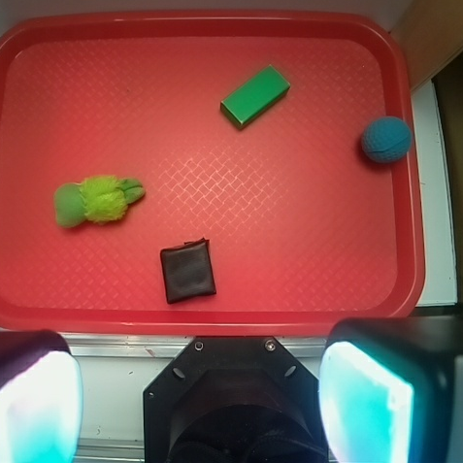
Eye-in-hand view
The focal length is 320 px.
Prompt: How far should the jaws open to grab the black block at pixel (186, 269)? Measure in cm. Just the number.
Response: 4.2

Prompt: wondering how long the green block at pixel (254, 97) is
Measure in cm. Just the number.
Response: 6.9

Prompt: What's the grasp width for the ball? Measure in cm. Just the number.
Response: 4.3

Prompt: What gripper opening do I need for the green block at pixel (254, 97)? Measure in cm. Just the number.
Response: 3.3

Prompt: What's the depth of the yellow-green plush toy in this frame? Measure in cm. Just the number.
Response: 28.4

